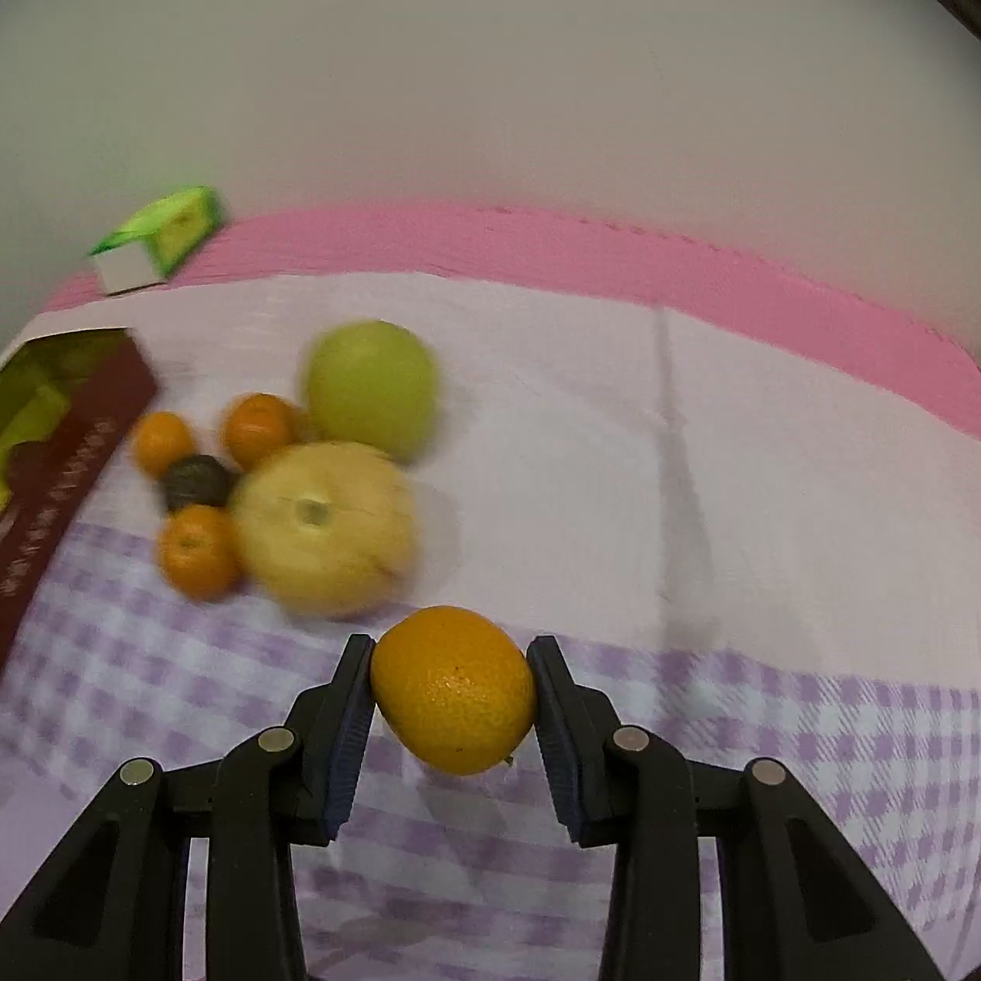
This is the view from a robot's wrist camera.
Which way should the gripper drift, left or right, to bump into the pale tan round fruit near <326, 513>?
left
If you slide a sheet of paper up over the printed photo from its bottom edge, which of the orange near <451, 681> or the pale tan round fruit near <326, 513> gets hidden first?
the orange
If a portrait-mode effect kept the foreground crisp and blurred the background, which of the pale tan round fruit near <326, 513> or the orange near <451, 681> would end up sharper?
the orange
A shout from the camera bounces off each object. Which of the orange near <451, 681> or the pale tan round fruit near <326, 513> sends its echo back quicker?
the orange
